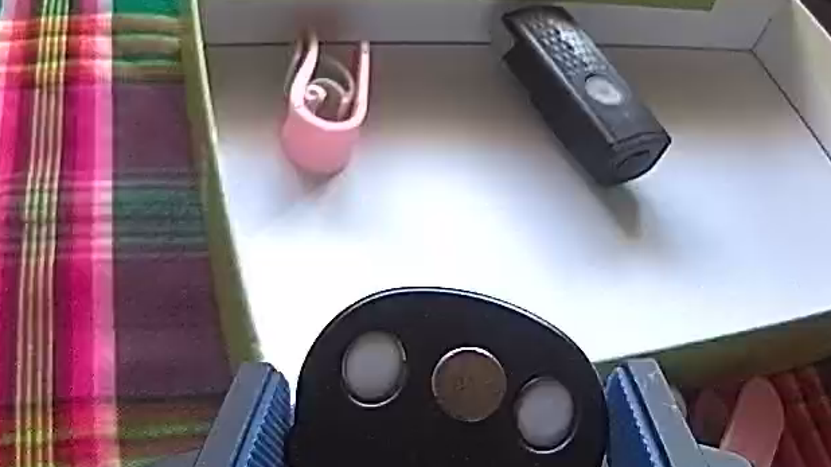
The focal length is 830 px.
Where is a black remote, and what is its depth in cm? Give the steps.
Location: (590, 108)
Endpoints: (514, 11), (642, 174)
Span in the image = sqrt((642 - 514)^2 + (174 - 11)^2) = 207 px
Physical span ≈ 6.7 cm
Distance from the camera = focal length * physical span / span in the image = 830 * 6.7 / 207 = 26.9 cm
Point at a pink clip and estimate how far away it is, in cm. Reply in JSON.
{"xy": [328, 101], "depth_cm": 23.8}
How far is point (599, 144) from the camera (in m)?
0.244
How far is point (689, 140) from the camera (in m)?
0.284
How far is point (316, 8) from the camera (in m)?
0.255
